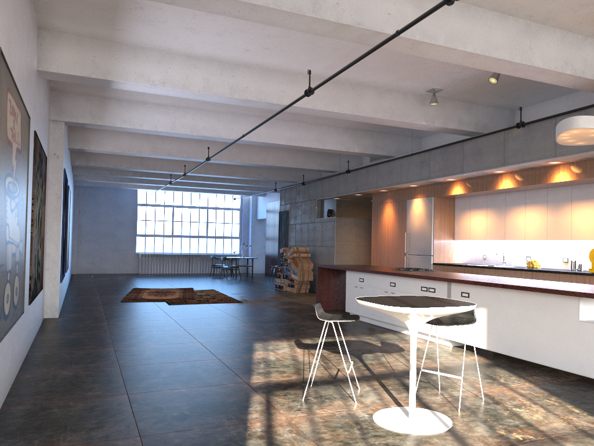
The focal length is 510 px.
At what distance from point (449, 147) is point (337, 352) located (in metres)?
4.94

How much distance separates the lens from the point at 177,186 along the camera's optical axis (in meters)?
19.4

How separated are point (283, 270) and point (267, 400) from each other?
1093 cm

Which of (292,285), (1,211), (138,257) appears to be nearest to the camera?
(1,211)

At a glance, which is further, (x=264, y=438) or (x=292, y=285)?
(x=292, y=285)

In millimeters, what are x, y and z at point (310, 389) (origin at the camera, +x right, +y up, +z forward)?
(-77, -1478, 4898)

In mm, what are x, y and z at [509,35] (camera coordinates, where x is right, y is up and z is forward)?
(2113, 2212, 5713)

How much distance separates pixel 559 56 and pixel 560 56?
1cm

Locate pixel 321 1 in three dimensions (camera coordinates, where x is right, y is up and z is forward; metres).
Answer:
(0.02, 2.15, 4.75)

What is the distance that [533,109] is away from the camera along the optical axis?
9.24 meters

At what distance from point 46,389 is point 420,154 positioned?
8017 millimetres

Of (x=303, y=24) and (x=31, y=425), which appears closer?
(x=31, y=425)

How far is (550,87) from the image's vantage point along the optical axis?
821cm

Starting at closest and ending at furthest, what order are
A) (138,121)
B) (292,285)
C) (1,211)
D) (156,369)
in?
(1,211) < (156,369) < (138,121) < (292,285)

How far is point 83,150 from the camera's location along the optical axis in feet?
39.4

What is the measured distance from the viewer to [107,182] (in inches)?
722

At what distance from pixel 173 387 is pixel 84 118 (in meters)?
6.25

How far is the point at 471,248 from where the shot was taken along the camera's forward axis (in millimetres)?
10920

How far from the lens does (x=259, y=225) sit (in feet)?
78.1

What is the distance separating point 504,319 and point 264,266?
18368mm

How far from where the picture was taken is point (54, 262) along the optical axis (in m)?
9.06

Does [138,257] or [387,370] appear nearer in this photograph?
[387,370]

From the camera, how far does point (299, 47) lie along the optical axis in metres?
6.78
